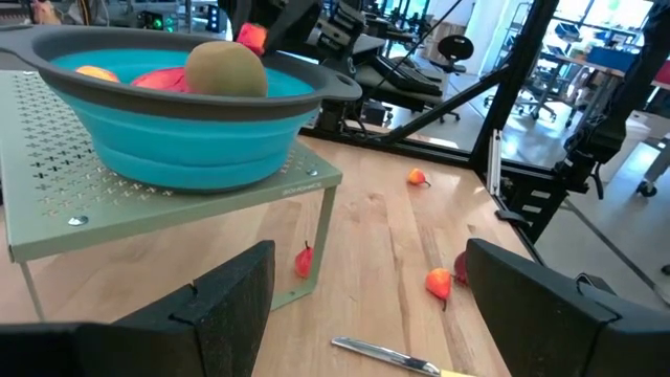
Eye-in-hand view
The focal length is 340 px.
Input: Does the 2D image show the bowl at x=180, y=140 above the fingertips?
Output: yes
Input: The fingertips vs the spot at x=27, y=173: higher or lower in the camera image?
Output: lower
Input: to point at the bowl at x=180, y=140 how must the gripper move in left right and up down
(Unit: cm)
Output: 9.9 cm to the left, then 1.7 cm up
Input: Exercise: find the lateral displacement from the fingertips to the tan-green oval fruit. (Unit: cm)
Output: 8.3 cm to the left
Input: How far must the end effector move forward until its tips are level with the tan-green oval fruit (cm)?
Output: ~13.3 cm
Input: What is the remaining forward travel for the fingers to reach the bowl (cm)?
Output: ~9.2 cm
